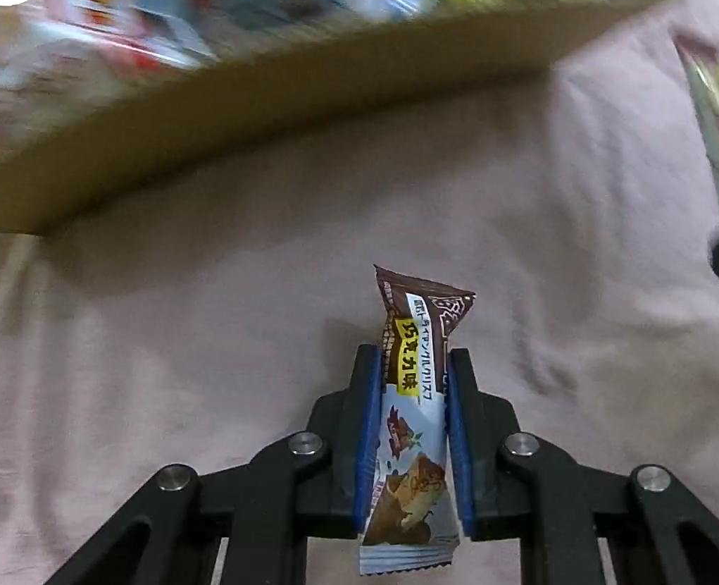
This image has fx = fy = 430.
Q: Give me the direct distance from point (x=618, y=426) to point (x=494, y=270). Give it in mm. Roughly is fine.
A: 81
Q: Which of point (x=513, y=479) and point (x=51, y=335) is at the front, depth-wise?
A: point (x=513, y=479)
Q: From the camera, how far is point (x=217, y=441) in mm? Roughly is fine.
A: 143
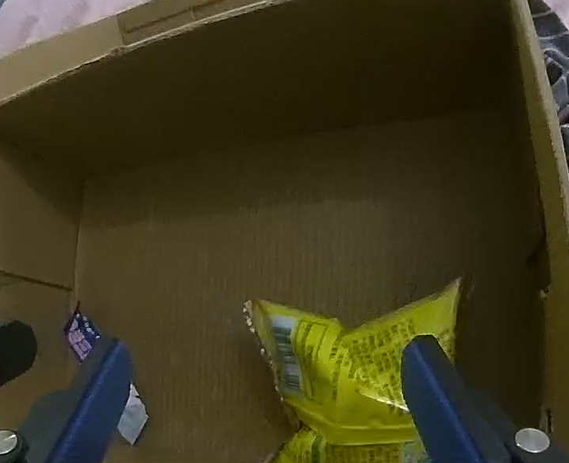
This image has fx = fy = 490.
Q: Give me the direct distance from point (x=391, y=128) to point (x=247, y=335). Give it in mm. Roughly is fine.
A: 126
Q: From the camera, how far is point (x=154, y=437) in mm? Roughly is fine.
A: 243
